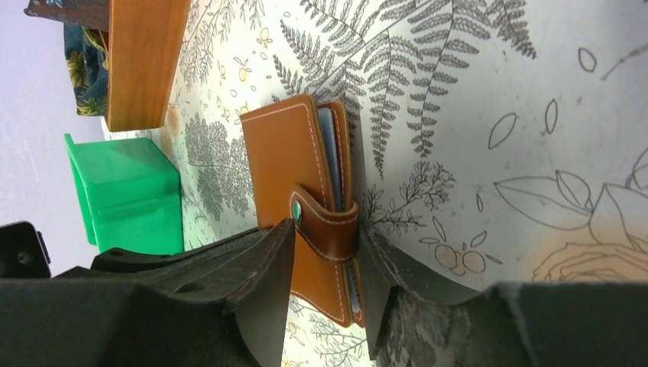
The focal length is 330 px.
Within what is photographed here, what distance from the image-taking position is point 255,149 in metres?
0.176

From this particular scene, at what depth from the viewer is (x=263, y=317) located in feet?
0.262

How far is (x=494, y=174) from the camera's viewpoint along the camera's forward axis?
10.4 cm

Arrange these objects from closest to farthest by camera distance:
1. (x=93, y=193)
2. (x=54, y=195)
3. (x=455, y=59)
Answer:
1. (x=455, y=59)
2. (x=93, y=193)
3. (x=54, y=195)

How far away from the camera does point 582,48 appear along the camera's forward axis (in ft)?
0.269

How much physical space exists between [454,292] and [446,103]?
66 mm

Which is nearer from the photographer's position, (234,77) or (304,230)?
(304,230)

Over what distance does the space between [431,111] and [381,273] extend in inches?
2.45

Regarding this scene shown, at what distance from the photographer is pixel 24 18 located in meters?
0.579

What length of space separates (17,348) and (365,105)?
0.414 ft

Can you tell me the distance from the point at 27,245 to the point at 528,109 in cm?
26.7

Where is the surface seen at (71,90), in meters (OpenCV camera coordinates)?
(-0.471, -0.174, 0.618)

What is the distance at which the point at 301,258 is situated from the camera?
16.3cm

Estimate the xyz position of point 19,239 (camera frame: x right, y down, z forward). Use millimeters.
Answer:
(-180, 33, 195)

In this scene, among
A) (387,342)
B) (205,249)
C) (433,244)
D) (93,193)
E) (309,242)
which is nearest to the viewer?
(387,342)

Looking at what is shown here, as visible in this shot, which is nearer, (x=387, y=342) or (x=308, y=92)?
(x=387, y=342)

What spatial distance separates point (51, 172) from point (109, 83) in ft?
1.536

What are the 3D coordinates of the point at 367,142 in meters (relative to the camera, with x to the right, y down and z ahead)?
(0.018, -0.017, 0.142)

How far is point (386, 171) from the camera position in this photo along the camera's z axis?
0.448ft

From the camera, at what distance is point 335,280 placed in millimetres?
146

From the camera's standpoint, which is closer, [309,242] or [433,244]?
[433,244]

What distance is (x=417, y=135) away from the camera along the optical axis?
122mm

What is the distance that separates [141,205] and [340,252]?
24.9cm
